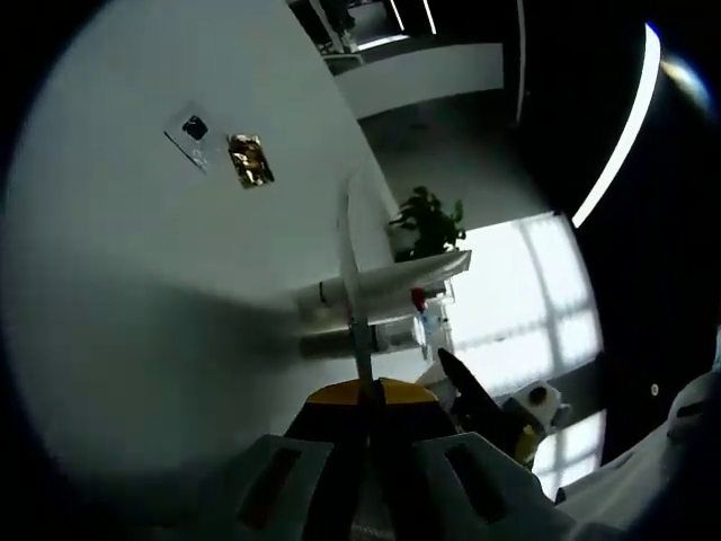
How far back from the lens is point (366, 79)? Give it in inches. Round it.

80 in

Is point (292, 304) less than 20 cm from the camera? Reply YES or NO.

NO

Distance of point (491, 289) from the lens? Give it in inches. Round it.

88 in

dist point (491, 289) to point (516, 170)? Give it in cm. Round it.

159 cm

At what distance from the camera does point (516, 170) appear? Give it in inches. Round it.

95 in

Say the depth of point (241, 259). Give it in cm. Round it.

19 cm

